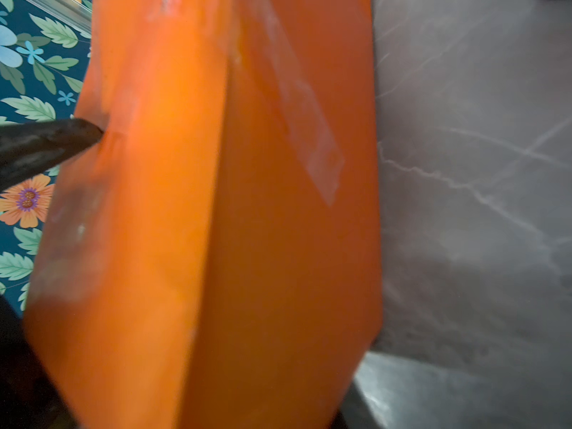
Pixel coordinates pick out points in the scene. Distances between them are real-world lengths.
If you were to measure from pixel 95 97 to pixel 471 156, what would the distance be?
0.141m

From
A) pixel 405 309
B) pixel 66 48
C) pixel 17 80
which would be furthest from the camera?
pixel 66 48

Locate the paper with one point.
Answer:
(239, 222)

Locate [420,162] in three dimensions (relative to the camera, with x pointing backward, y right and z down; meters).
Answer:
(-0.081, 0.047, -0.017)

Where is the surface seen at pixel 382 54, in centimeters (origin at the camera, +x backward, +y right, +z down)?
(-9.8, 4.1, -6.4)

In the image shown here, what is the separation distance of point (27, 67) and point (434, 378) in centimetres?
77.8

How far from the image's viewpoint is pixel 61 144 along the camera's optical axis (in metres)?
0.087

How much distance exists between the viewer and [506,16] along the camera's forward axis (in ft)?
0.229

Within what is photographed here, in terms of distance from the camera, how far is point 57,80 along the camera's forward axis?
53.5cm

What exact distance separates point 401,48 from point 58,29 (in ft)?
2.477

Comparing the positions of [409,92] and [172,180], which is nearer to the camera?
[172,180]

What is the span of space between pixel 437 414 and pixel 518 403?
2.0 centimetres

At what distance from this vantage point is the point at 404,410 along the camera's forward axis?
7.3 centimetres

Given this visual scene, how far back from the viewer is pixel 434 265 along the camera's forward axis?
2.89 inches

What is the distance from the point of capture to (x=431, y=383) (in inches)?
2.73

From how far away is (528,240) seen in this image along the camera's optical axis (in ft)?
0.195

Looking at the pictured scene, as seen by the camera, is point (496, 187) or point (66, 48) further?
point (66, 48)

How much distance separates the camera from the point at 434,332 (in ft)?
0.232
